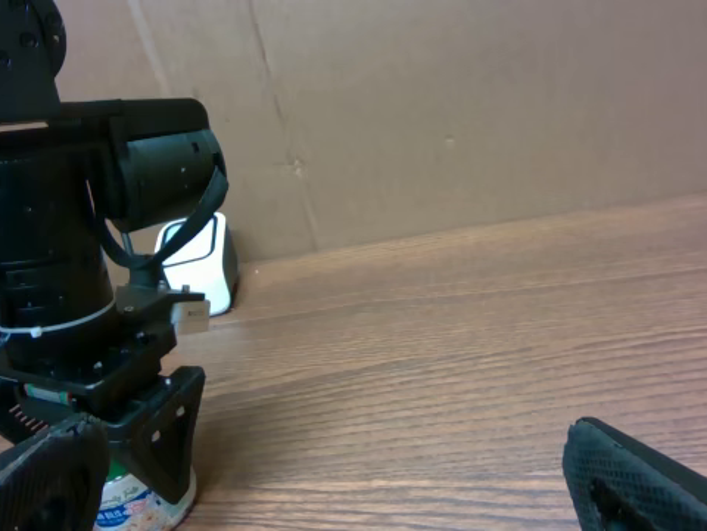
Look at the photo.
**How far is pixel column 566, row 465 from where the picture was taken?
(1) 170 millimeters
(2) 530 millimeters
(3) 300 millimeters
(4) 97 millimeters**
4

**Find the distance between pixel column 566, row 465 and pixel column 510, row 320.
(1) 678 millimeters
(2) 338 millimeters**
2

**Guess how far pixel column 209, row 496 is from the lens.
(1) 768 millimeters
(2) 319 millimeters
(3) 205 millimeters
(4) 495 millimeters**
2

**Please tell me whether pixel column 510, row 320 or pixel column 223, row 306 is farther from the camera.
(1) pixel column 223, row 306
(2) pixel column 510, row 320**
1

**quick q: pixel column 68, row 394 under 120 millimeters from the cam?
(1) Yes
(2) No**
2

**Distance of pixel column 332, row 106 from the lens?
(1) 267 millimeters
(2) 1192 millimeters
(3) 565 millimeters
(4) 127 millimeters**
3

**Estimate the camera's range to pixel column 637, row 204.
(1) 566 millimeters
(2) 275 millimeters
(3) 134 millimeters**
1

